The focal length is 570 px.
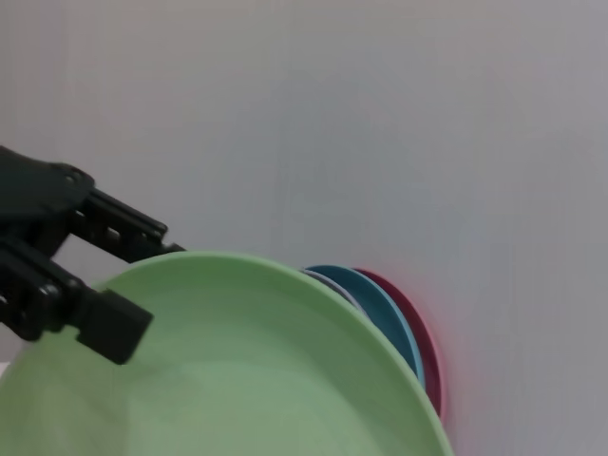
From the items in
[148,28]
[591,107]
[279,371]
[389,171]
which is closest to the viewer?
[279,371]

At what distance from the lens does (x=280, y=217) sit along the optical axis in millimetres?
558

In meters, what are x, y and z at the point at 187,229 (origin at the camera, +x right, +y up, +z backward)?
(-0.135, 0.000, -0.633)

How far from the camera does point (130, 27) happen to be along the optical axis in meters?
0.646

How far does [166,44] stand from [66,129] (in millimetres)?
211

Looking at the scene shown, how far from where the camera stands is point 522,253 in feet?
1.326

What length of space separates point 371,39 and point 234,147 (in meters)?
0.187

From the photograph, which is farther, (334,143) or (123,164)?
(123,164)

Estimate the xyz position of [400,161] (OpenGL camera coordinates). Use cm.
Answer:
(7.2, 5.4, -46.3)

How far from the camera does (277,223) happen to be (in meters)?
0.561

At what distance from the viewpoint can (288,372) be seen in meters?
0.266

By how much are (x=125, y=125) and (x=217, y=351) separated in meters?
0.472

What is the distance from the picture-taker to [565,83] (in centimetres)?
37.3

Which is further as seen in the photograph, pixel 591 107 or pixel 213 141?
pixel 213 141

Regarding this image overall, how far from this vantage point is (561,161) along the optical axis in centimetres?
38.1

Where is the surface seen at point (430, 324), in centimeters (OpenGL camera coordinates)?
(9.6, -7.6, -46.0)

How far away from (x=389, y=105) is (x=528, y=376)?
0.229 m

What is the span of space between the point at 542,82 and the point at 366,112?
0.144 metres

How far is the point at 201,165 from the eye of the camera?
2.008 ft

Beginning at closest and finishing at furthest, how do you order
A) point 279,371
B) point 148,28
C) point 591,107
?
point 279,371 → point 591,107 → point 148,28

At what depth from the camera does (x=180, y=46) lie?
0.607m

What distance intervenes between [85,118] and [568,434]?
2.025 ft

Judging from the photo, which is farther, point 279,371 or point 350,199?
point 350,199
